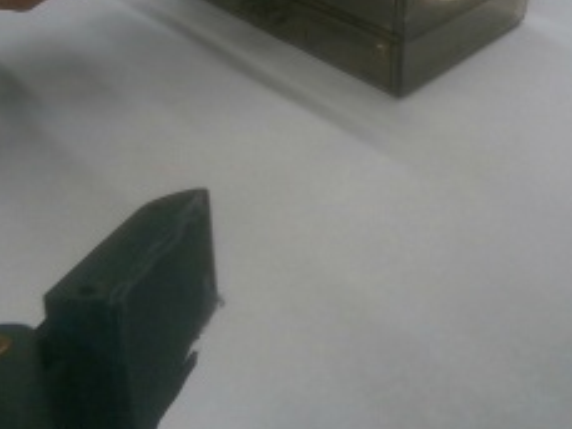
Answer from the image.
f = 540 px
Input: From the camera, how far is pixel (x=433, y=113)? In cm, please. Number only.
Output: 29.4
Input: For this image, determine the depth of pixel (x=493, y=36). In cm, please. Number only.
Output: 33.5
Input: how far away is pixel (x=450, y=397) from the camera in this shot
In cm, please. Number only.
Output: 18.3
